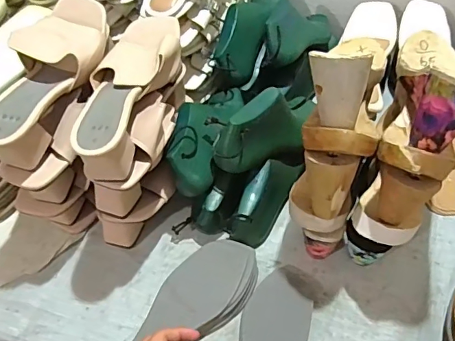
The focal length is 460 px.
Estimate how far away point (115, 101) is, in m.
0.523
